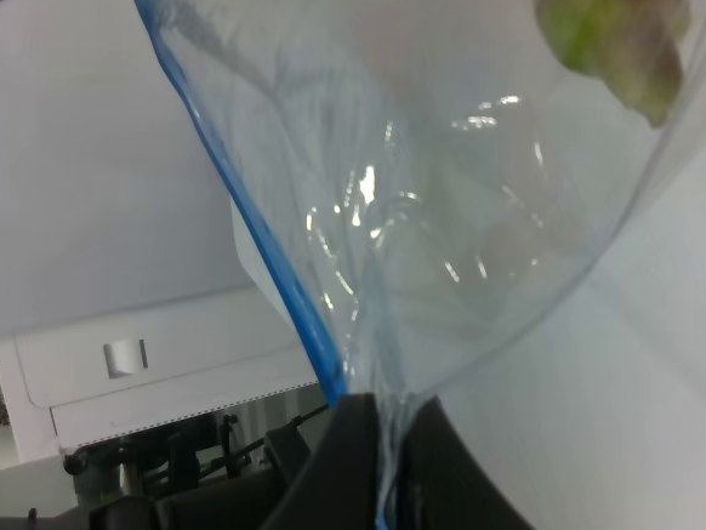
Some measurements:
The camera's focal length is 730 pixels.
- Can you tell me which is farther away, the point at (433, 493) or the point at (534, 153)?
[a] the point at (534, 153)
[b] the point at (433, 493)
- a
- What's the depth to the point at (68, 365)?
[a] 272.9 centimetres
[b] 796.8 centimetres
[c] 466.3 centimetres
[d] 159.7 centimetres
- d
- From the camera, how far is the point at (696, 351)?
[a] 50.0 centimetres
[b] 34.9 centimetres
[c] 71.5 centimetres
[d] 24.4 centimetres
- d
- Depth of the point at (51, 414) from the viewer?
[a] 79.5 centimetres
[b] 166.4 centimetres
- b
- What's the camera's distance to the point at (440, 488)?
[a] 5.1 centimetres
[b] 8.8 centimetres
- b
- Estimate how far from the lens the point at (551, 215) is.
[a] 62.3 centimetres
[b] 29.7 centimetres
- b
